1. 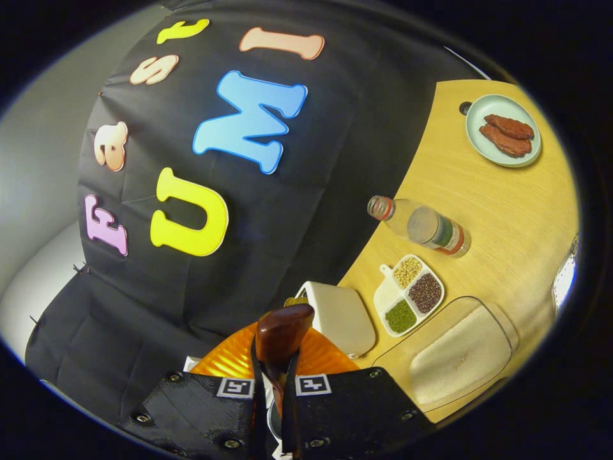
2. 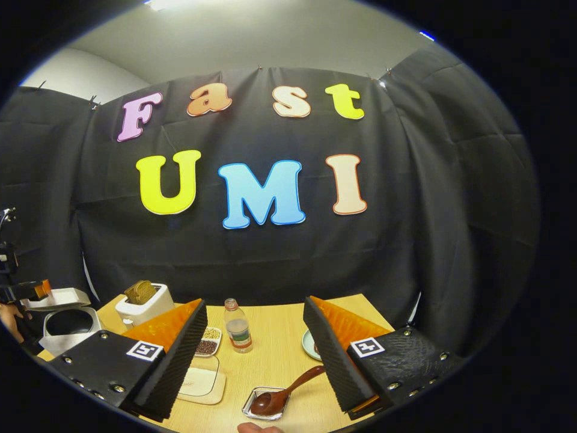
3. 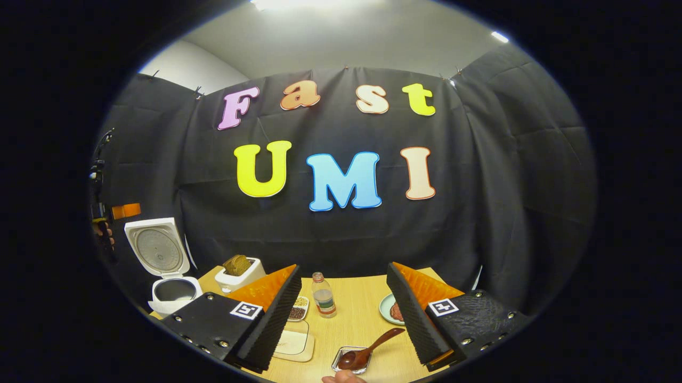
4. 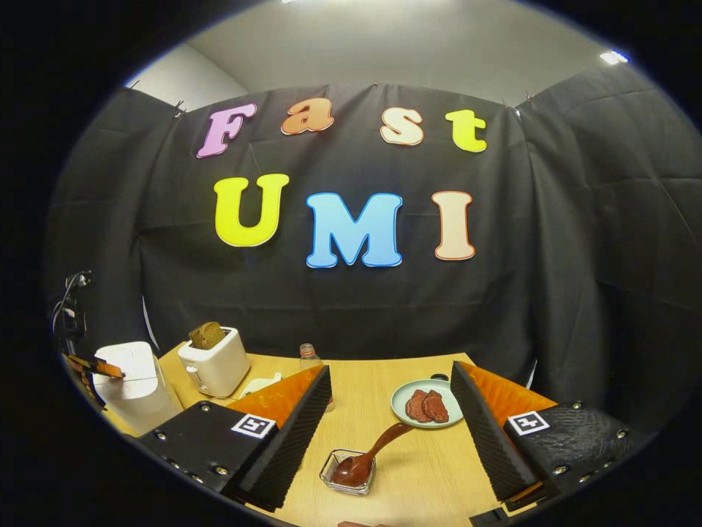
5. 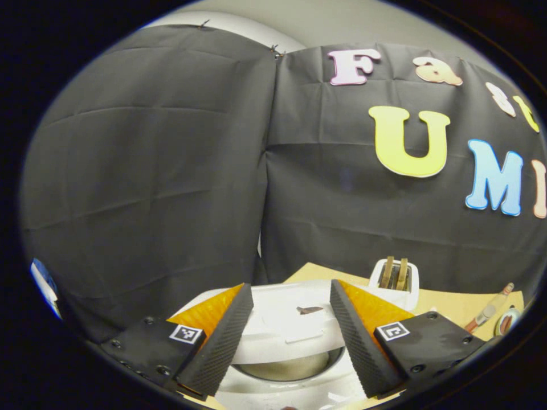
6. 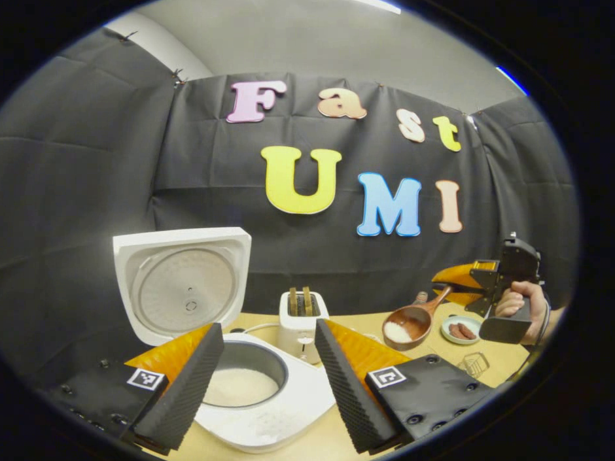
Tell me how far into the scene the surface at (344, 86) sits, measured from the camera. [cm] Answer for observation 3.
Depth: 85 cm.
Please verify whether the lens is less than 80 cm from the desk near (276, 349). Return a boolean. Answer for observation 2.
True
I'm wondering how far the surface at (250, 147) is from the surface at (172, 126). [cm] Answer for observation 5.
35 cm or so.
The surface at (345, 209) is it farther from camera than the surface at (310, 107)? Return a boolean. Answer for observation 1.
True
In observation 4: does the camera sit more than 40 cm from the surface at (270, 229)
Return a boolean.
True
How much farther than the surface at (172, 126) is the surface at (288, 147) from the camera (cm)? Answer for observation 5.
Approximately 24 cm.
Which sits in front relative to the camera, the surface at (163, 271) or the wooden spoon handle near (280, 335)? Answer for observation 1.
The closer one is the wooden spoon handle near (280, 335).
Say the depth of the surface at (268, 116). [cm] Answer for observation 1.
It's 52 cm away.
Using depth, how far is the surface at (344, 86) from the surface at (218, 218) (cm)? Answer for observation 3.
That's roughly 115 cm.
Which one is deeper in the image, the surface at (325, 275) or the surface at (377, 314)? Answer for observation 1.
The surface at (325, 275) is the more distant one.
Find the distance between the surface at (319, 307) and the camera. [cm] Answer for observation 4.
Estimated at 85 cm.
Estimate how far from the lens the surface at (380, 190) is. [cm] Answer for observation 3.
It's roughly 82 cm from the lens.
